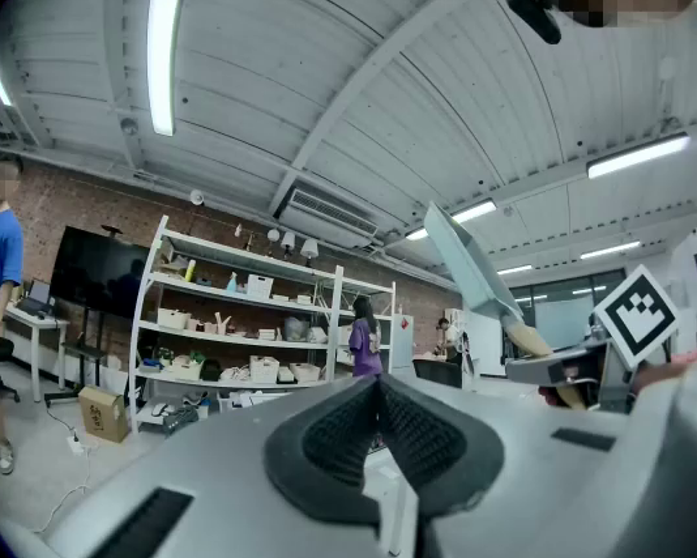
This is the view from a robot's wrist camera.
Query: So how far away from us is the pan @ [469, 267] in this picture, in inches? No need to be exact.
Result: Roughly 8 inches.
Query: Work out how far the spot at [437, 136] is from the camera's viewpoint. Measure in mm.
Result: Close to 1450 millimetres.
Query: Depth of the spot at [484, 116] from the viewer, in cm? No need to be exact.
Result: It's roughly 113 centimetres from the lens.
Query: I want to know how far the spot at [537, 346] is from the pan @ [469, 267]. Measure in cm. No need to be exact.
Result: Roughly 14 centimetres.
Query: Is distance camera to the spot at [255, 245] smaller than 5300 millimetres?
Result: yes
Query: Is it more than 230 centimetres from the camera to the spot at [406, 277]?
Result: yes
